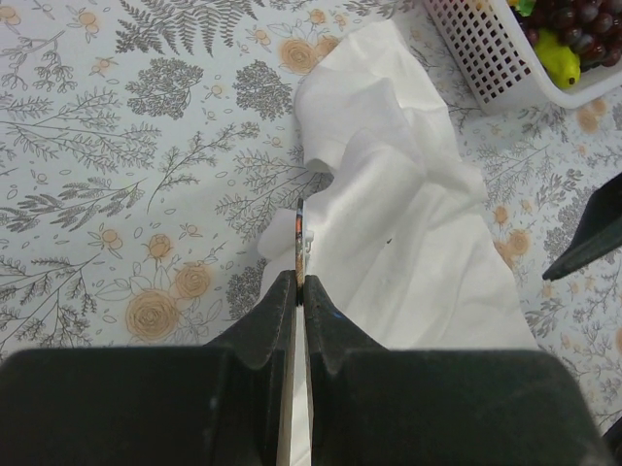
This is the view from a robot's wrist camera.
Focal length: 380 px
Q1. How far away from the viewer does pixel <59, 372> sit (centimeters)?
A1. Looking through the camera, pixel <59, 372> is about 3.3cm away.

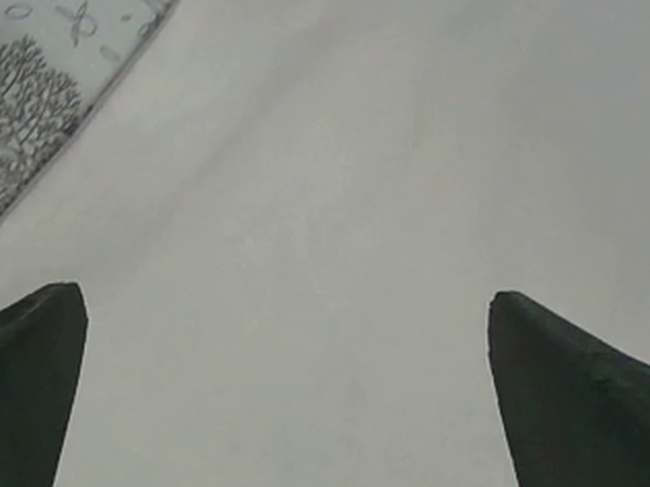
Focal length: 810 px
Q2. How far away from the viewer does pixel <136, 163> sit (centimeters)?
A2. Looking through the camera, pixel <136, 163> is about 25.9cm away.

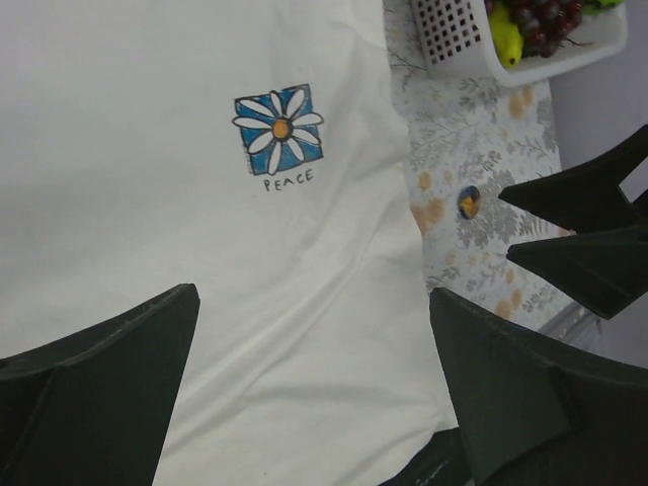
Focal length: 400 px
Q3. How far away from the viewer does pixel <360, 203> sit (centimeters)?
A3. Looking through the camera, pixel <360, 203> is about 41.3cm away.

